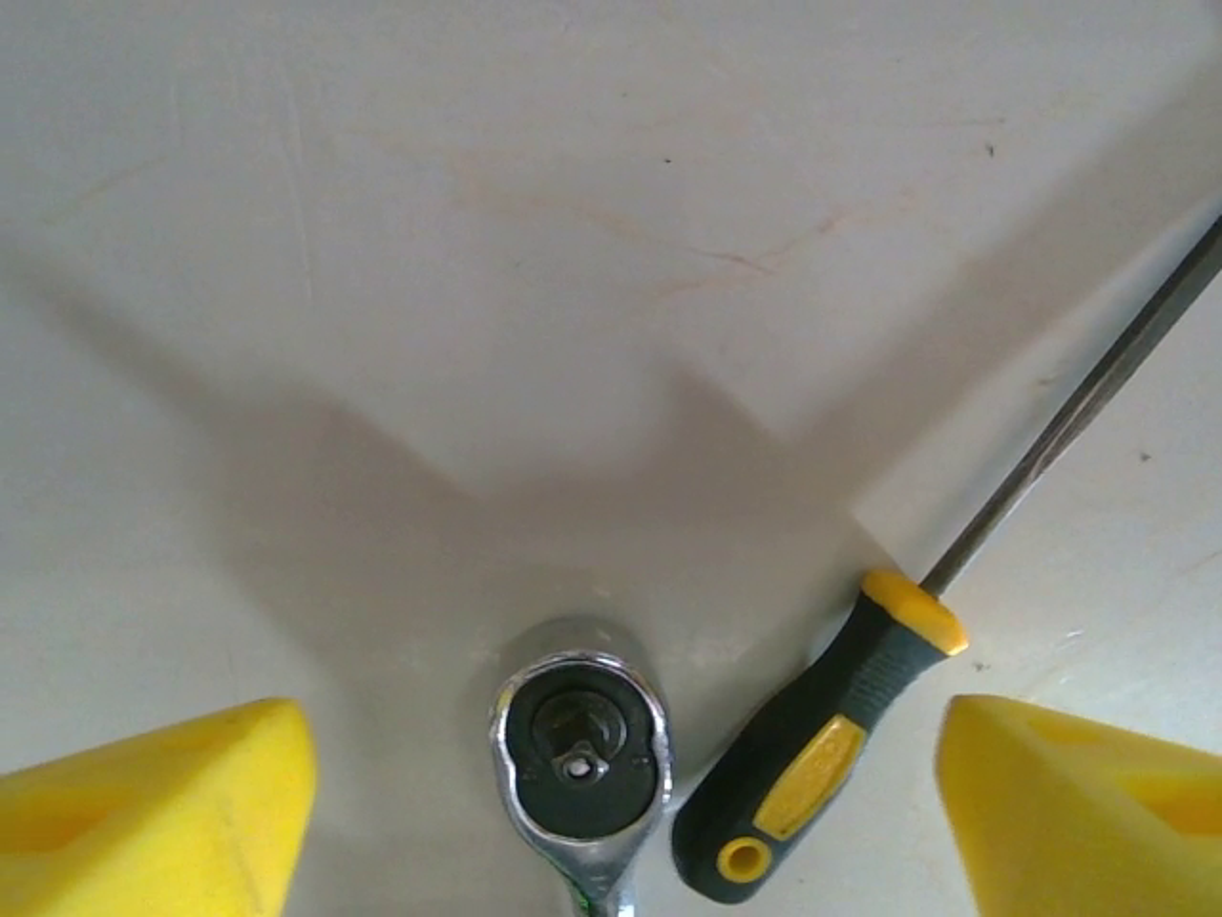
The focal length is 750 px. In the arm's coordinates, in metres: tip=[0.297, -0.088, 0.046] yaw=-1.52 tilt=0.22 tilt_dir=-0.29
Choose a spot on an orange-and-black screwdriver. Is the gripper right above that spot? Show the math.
Orange-and-black screwdriver: at (760, 797)
Going straight down, the gripper lands at: (615, 669)
Error right in the picture ≈ 0.022 m
Error up in the picture ≈ -0.022 m
Picture right, in the arm's axes = (cos(yaw), sin(yaw)) = (cos(-1.52), sin(-1.52)) = (0.051, -0.999)
Picture up, in the arm's axes = (-sin(yaw), cos(yaw)) = (0.999, 0.051)
Move = error right × picture right + error up × picture up = 0.022 × (0.051, -0.999) + (-0.022) × (0.999, 0.051) = (-0.021, -0.023) m
New position = tip + move = (0.297, -0.088) + (-0.021, -0.023) = (0.276, -0.111) m
Length of the move = √((-0.021)² + (-0.023)²) = 0.031 m
Lined up (within 0.02 m)? 0.031 ≥ 0.02, so no
